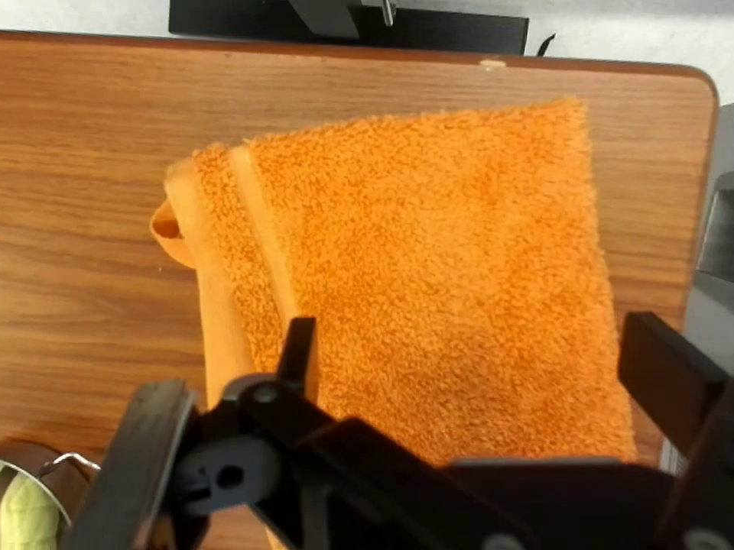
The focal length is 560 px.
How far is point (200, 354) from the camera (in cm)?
29.1
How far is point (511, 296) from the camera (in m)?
0.26
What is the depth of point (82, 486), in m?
0.30
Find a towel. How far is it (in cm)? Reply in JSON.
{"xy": [400, 226], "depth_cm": 25.5}
